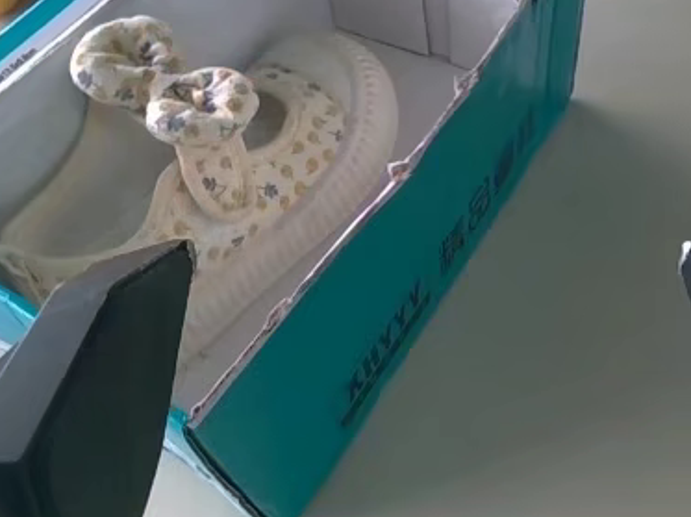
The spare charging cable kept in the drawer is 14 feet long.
Distance of pixel (223,243) from the lens, in meters? Round it. Answer in JSON.
Answer: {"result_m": 0.25}
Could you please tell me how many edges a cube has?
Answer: Twelve edges
whether pixel (147,416) is farther from the viewer than pixel (254,284)
Answer in JSON.
Answer: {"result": false}
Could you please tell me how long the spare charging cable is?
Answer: The spare charging cable is 14 feet long.
How far from the camera would you say pixel (99,204) is, in meters? Round it. Answer in JSON.
Answer: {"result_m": 0.25}
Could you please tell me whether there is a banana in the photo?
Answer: No, there isn't
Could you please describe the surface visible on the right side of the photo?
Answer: A plain, greyish surface
How far does the camera sit from the point at (415,321), in meters? Round it. Answer in JSON.
Answer: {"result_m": 0.25}
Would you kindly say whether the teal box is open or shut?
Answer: It is open
